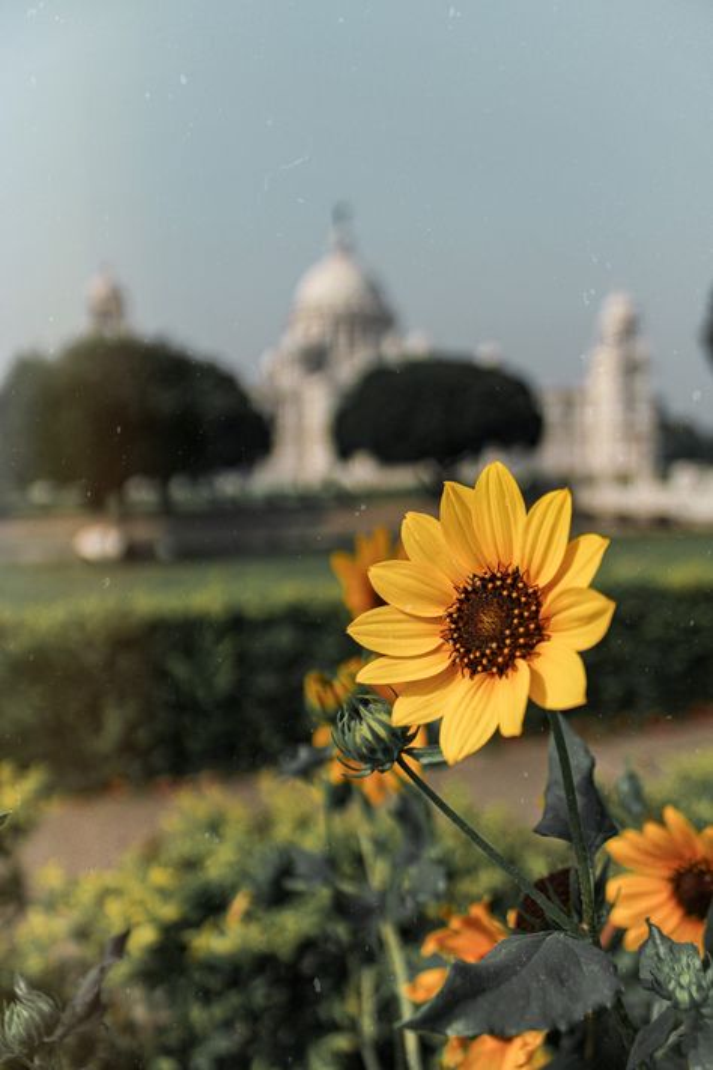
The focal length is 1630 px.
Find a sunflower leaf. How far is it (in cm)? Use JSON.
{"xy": [522, 989], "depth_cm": 50.6}
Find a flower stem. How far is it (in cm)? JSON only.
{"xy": [575, 828], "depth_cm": 50.9}
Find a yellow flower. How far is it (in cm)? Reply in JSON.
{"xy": [486, 611], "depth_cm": 50.7}
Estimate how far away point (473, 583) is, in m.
0.509
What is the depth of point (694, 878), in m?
0.524
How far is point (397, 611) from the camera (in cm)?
50.9
